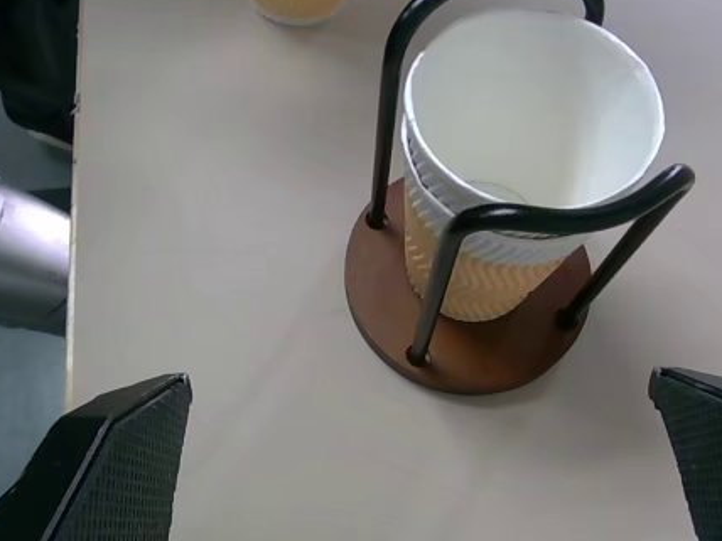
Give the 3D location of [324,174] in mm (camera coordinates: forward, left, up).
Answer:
(317, 17, 44)

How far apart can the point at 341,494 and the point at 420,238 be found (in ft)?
0.351

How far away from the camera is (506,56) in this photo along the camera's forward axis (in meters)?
0.222

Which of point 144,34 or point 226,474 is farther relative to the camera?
point 144,34

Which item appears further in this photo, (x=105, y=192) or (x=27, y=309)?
(x=27, y=309)

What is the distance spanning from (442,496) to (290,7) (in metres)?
0.246

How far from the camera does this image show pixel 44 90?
0.991m

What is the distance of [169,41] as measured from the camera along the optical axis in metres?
0.345

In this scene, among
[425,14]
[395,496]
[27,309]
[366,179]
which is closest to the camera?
[425,14]

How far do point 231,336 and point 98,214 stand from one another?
8.5 cm

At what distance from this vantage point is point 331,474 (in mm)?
261

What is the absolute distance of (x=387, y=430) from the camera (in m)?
0.269

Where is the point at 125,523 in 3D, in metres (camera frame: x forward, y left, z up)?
(0.074, 0.027, -0.029)

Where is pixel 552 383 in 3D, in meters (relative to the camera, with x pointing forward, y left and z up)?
(0.279, -0.080, -0.048)

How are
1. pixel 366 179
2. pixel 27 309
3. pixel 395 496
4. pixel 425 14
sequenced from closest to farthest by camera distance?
1. pixel 425 14
2. pixel 395 496
3. pixel 366 179
4. pixel 27 309

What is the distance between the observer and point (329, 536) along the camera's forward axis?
25.2 cm

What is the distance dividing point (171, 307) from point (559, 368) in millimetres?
167

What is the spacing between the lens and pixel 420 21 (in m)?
0.199

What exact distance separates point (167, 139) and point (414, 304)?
0.468 ft

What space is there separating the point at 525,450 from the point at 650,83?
0.146 meters

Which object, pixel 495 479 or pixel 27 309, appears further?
pixel 27 309

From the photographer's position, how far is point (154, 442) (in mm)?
85

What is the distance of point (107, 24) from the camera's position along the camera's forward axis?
34.7cm
